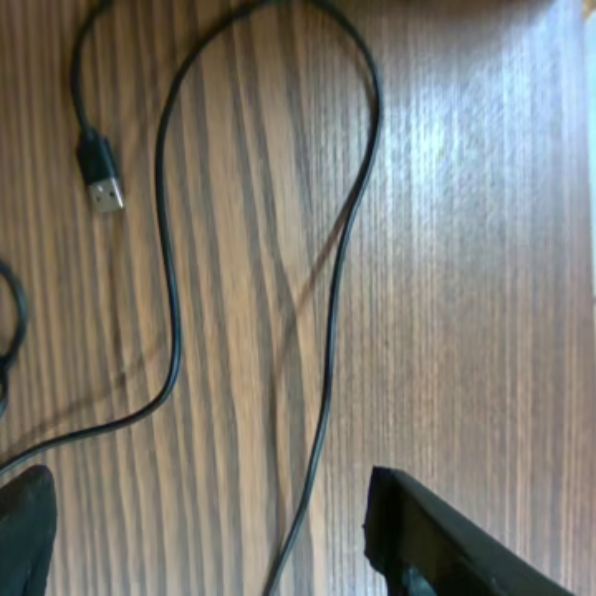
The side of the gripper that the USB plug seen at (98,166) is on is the left.
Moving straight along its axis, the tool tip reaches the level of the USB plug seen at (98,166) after 15.0 centimeters.
